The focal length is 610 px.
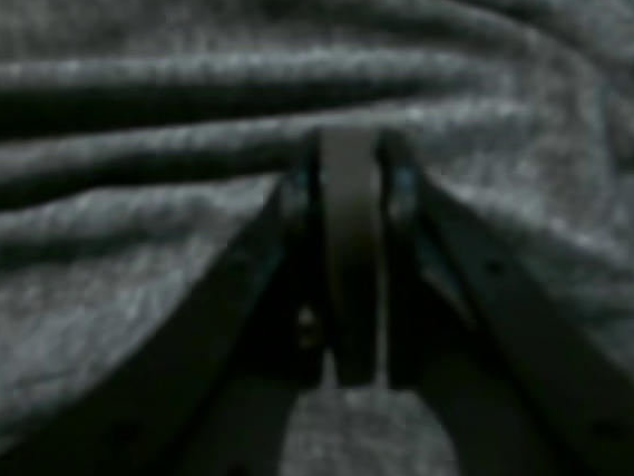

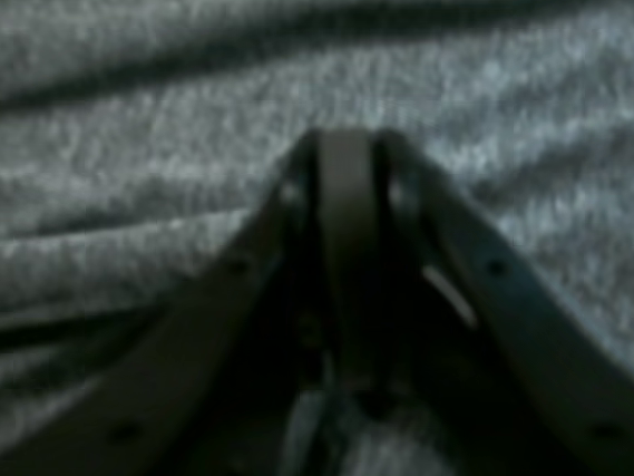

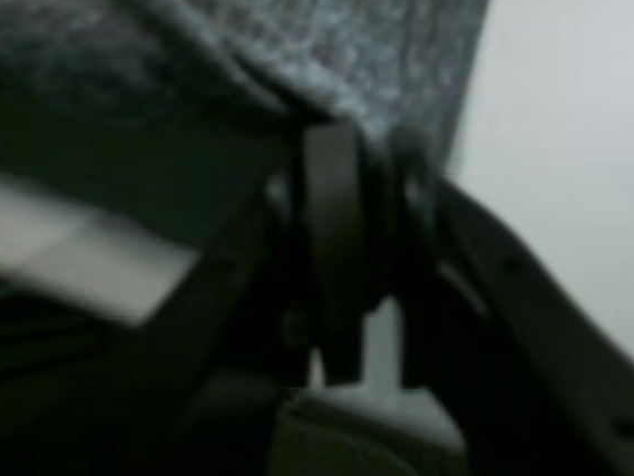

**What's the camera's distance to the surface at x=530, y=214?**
About 13.5 cm.

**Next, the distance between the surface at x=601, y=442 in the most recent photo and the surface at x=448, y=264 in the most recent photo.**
I'd say 3.6 cm.

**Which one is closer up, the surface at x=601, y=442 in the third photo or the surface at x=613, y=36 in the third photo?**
The surface at x=601, y=442 in the third photo is nearer the lens.

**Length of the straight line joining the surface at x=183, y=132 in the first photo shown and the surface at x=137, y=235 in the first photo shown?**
About 2.6 cm, straight-line.

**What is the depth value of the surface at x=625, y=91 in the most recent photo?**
I'd say 13.7 cm.

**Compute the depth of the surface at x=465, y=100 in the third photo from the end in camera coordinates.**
The camera is 14.3 cm from the surface at x=465, y=100 in the third photo from the end.

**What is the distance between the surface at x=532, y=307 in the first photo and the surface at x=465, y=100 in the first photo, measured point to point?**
My estimate is 8.1 cm.

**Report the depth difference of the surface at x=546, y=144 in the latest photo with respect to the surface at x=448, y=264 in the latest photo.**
Close to 5.3 cm.

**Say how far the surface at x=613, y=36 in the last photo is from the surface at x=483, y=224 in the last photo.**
~8.2 cm

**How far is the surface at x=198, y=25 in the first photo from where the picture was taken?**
It's 15.0 cm away.

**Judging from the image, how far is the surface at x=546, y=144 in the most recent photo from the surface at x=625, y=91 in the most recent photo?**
I'd say 2.3 cm.

